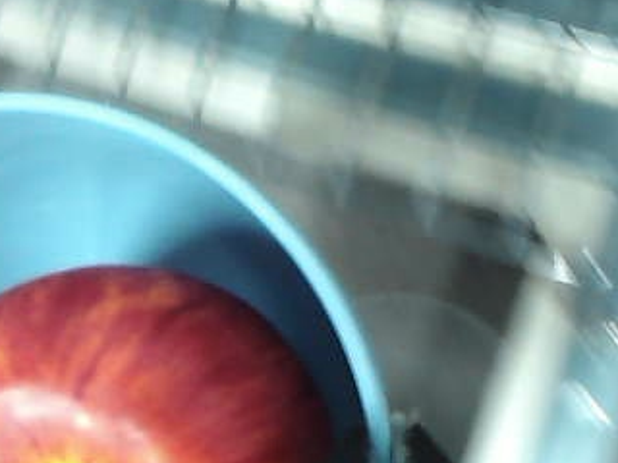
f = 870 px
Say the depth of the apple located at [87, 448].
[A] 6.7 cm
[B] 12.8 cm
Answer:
[B] 12.8 cm
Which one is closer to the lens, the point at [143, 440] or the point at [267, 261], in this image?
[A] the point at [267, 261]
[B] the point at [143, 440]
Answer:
[B] the point at [143, 440]
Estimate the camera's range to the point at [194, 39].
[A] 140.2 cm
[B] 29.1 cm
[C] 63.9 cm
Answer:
[B] 29.1 cm
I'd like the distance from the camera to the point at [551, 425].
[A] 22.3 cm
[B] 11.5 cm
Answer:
[A] 22.3 cm
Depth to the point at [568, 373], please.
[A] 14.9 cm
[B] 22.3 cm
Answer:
[B] 22.3 cm
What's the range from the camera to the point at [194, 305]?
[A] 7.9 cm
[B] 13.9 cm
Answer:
[B] 13.9 cm
